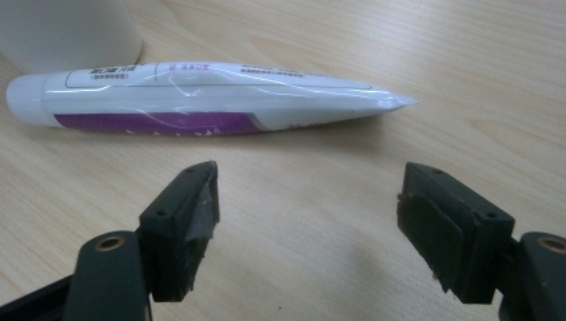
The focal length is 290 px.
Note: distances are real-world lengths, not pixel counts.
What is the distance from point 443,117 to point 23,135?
23.9cm

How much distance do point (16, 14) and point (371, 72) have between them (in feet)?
0.60

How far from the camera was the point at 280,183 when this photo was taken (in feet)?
0.47

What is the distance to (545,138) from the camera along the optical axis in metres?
0.15

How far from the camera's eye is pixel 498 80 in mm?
176

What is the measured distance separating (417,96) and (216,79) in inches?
4.54

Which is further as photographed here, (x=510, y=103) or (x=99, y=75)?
(x=510, y=103)

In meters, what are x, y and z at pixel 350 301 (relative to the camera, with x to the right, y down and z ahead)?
(0.028, 0.058, 0.118)

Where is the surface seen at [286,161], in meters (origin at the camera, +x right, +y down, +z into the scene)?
(0.002, 0.000, 0.151)

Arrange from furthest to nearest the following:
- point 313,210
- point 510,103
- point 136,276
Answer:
point 510,103, point 313,210, point 136,276

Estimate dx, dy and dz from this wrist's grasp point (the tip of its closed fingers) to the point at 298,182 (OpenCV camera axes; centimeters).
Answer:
(-0.1, 0.5, 3.3)

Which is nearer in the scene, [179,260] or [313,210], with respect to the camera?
[179,260]

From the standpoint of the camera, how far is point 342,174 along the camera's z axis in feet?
0.48

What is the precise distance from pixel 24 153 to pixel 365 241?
0.606 ft

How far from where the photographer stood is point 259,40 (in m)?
0.20

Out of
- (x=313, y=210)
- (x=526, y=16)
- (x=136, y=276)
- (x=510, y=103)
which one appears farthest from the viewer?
(x=526, y=16)

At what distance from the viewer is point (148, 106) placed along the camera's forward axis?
0.474 feet

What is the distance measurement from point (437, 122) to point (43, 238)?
0.681 feet

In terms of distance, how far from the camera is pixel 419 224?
0.09m

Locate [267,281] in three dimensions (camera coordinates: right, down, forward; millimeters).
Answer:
(-6, 51, 122)

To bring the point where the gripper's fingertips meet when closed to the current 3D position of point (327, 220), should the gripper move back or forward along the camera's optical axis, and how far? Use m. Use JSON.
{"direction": "forward", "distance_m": 0.023}

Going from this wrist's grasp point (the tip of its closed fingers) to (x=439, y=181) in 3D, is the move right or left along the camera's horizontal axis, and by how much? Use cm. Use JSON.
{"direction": "right", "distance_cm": 3.4}

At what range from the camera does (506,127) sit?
0.521 feet

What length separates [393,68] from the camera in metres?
0.18

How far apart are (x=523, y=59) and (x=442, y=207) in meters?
0.17

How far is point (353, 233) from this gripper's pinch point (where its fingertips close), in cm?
4.0

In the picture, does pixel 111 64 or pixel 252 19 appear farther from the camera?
pixel 252 19
